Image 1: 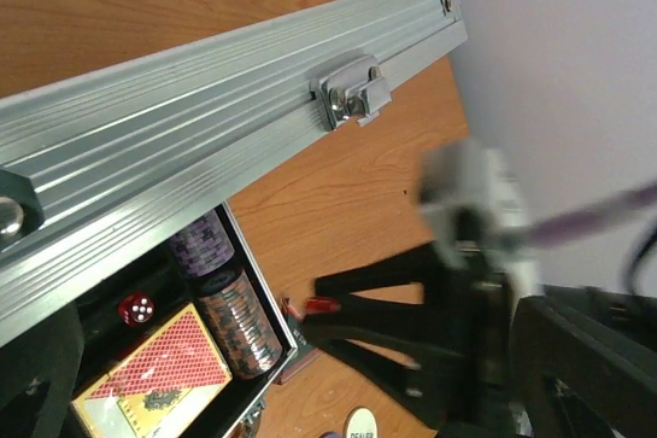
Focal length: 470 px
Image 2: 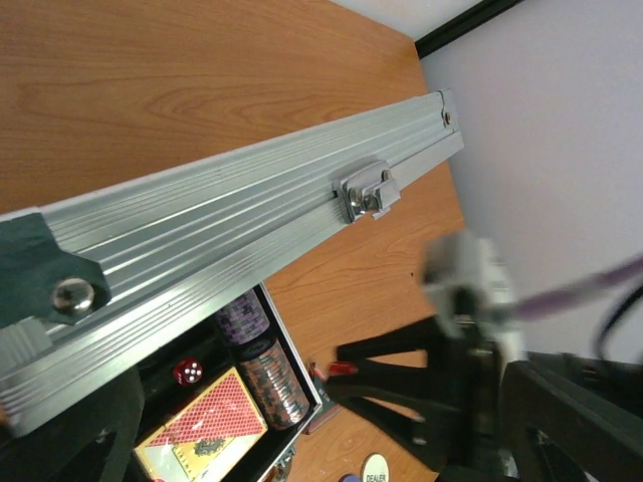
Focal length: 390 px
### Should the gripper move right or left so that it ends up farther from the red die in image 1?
right

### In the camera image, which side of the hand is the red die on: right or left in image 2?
left

